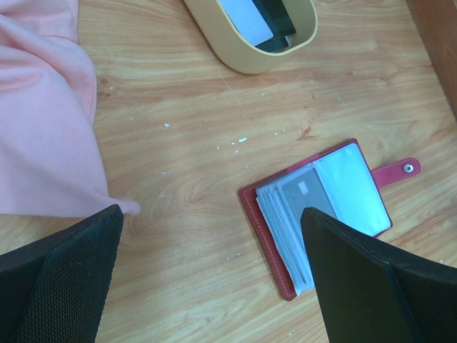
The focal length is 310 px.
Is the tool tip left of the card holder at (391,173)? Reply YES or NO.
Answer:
YES
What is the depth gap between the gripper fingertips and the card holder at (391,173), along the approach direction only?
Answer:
0.140 m
